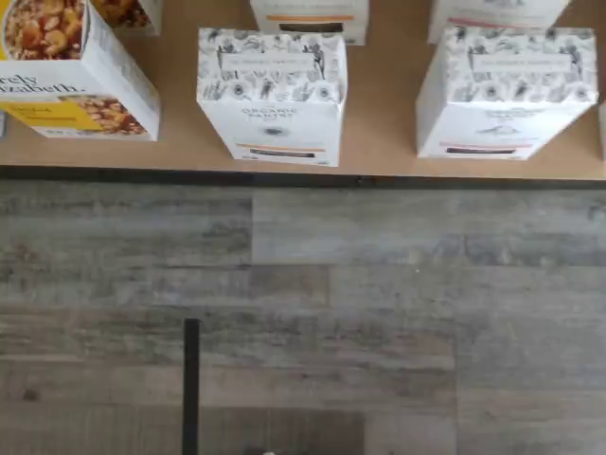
When you look at this picture and think about how far things are from the camera, which would you say is nearer, the white box seen at column 273, row 94 or the bottom shelf seen at column 380, row 142?
The white box.
When you look at this picture and think about how far things are from the camera, which would you say is nearer, the spot at column 288, row 100 or the spot at column 297, row 318?
The spot at column 288, row 100.
When you look at this picture and think about how far things are from the camera, which would you say is nearer, the spot at column 557, row 406 or the spot at column 43, row 85?
The spot at column 43, row 85.
Depth estimate for the spot at column 492, row 296, please.
68.9 centimetres.
What's the distance from my viewpoint to the spot at column 424, row 192?
71.4 centimetres.
The spot at column 177, row 164 — depth?
65.6 centimetres.
